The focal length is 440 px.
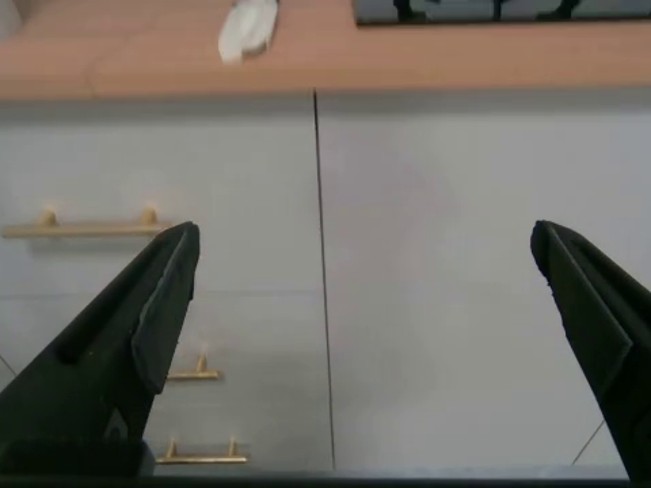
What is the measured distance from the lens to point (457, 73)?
1.077 ft

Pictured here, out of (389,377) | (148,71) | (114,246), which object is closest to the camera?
(148,71)

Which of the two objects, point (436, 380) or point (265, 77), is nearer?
point (265, 77)

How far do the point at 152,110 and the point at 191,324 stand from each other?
0.283 m

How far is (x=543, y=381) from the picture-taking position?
2.217 ft

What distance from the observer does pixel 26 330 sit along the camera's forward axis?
0.539 metres

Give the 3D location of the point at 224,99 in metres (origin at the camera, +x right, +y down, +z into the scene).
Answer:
(-0.078, -0.112, 0.344)

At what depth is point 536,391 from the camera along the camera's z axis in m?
0.694

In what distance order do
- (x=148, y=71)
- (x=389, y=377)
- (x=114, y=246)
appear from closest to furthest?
(x=148, y=71) → (x=114, y=246) → (x=389, y=377)

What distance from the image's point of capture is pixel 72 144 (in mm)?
369

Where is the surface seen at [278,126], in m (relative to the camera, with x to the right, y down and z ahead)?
(-0.038, -0.096, 0.363)

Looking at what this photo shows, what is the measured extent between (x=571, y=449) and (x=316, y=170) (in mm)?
792

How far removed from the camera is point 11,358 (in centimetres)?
58.3

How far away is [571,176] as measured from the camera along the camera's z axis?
0.401m

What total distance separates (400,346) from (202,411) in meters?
0.337

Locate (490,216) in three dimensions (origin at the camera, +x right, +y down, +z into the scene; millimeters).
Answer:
(164, -28, 437)

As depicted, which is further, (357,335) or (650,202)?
(357,335)

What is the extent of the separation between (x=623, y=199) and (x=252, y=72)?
0.362 meters

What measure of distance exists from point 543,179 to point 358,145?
0.177 m

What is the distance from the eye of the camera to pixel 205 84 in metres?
0.328

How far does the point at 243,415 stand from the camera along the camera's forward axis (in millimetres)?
716

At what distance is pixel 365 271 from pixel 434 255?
0.255 ft

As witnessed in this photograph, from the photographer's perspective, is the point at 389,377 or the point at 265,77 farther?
the point at 389,377
